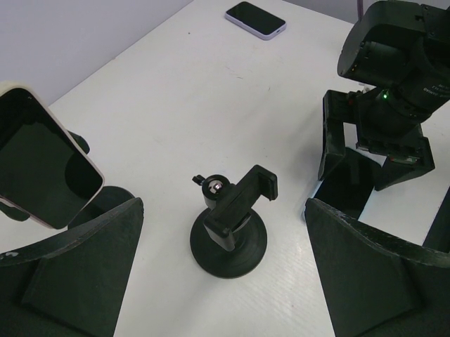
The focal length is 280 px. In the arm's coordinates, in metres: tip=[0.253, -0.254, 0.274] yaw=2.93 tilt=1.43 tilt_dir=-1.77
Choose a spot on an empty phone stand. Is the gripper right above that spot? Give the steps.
Empty phone stand: at (228, 225)
Where the gripper would land: (239, 285)
Gap right in the picture ~ -0.003 m
Gap up in the picture ~ 0.019 m
Picture right, in the arm's axes = (cos(yaw), sin(yaw)) = (cos(2.93), sin(2.93)) = (-0.978, 0.210)
Picture up, in the arm's axes = (-sin(yaw), cos(yaw)) = (-0.210, -0.978)
Move = gap right * picture right + gap up * picture up = -0.003 * (-0.978, 0.210) + 0.019 * (-0.210, -0.978) = (-0.001, -0.019) m
Target = tip + move = (0.253, -0.254) + (-0.001, -0.019) = (0.252, -0.273) m
Distance to move = sqrt((-0.001)**2 + (-0.019)**2) = 0.019 m
Lined up (within 0.02 m)? 0.019 < 0.02, so yes
